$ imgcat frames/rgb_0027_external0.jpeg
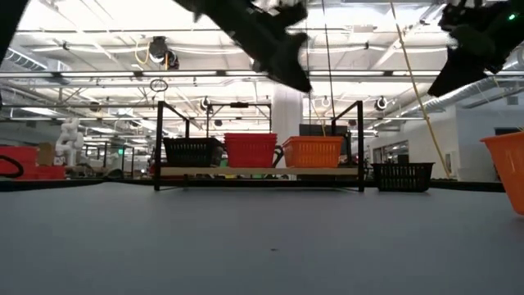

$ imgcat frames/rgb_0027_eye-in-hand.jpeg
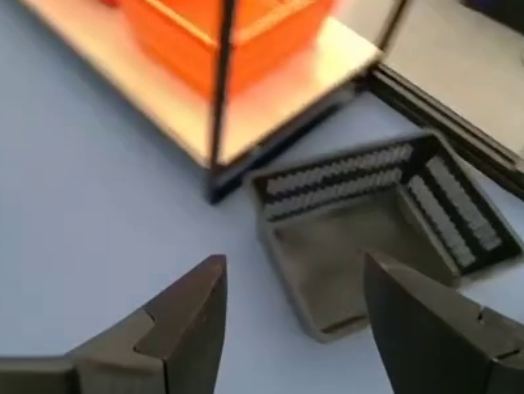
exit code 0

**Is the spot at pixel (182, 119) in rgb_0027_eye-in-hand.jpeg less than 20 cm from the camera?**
no

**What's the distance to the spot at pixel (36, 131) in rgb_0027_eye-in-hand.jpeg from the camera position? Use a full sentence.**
Seen from the camera, the spot at pixel (36, 131) in rgb_0027_eye-in-hand.jpeg lies at a depth of 32.1 cm.

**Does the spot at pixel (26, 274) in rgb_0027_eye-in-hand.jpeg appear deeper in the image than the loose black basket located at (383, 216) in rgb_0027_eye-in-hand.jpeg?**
no

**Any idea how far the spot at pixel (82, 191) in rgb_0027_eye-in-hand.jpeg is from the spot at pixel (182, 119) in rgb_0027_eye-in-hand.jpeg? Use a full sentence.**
Between the spot at pixel (82, 191) in rgb_0027_eye-in-hand.jpeg and the spot at pixel (182, 119) in rgb_0027_eye-in-hand.jpeg, the distance is 8.8 cm.

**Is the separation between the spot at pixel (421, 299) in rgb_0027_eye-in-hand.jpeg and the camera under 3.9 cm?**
no

